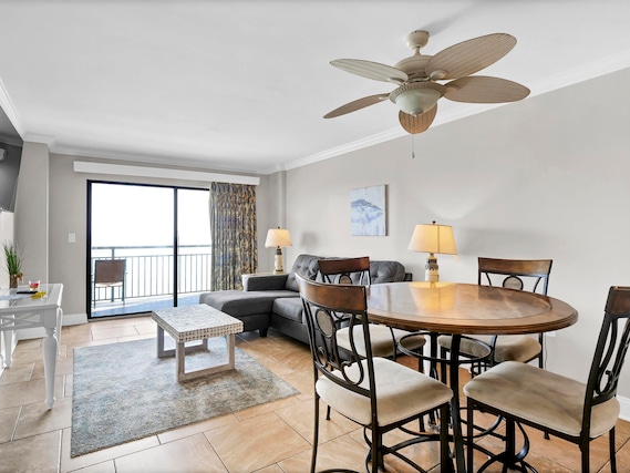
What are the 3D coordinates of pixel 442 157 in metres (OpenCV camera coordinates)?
(1.27, -0.79, 3.67)

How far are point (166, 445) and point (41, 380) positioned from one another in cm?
167

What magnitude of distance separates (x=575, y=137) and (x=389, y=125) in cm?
170

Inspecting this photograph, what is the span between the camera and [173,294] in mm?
5841

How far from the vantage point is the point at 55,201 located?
4.69 metres

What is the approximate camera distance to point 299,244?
5.82 meters

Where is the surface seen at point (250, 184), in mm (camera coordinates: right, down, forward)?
(-1119, -899, 6198)

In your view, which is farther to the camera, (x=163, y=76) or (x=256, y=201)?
(x=256, y=201)

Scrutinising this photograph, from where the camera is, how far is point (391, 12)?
1.93 meters

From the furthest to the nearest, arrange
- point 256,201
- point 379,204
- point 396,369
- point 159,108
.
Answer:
point 256,201 > point 379,204 > point 159,108 > point 396,369

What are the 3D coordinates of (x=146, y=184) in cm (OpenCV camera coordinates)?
(-256, -79, 538)

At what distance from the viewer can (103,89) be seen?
2.85 metres

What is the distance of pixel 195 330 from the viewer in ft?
9.61

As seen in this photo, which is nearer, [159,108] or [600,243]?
[600,243]

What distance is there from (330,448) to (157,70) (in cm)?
274

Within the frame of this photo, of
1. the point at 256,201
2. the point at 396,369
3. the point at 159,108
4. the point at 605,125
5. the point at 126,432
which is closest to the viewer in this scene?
the point at 396,369

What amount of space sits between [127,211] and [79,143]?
4.12 feet

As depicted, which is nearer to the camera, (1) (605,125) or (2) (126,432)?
(2) (126,432)

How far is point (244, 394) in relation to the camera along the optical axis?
108 inches

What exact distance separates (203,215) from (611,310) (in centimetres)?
557

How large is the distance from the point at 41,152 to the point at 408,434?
485 centimetres

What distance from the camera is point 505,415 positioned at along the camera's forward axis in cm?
157

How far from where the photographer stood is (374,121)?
148 inches
